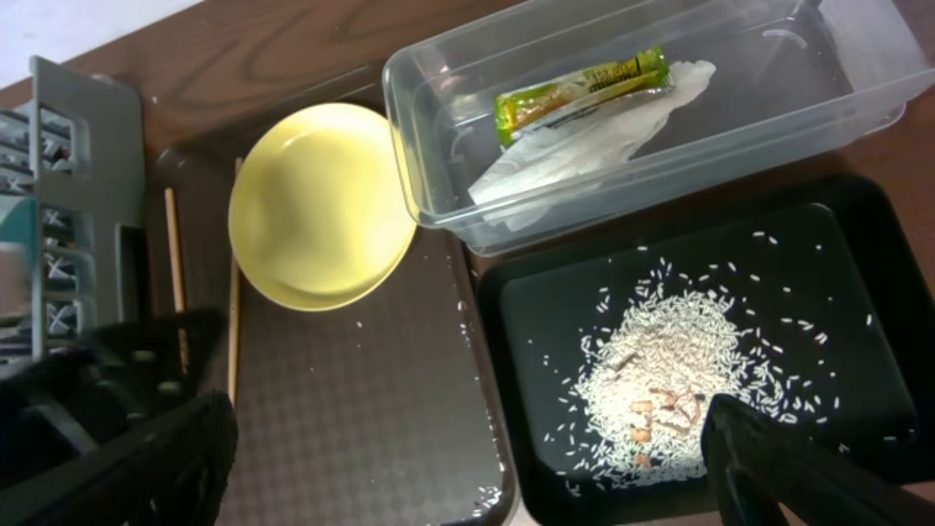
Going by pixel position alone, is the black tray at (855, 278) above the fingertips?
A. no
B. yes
B.
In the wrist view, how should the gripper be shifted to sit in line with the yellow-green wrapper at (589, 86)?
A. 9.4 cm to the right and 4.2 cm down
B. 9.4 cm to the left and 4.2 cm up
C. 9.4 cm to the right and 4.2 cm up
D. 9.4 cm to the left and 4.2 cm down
C.
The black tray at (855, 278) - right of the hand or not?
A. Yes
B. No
A.
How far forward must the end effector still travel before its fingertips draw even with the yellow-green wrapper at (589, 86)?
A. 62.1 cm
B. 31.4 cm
B.
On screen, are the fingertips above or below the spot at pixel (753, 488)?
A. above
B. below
A.
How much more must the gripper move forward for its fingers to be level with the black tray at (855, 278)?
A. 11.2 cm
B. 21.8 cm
B.
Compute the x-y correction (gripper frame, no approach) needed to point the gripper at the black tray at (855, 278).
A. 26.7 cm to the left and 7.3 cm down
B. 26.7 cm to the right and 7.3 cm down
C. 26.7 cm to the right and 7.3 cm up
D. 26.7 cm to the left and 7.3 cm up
B.
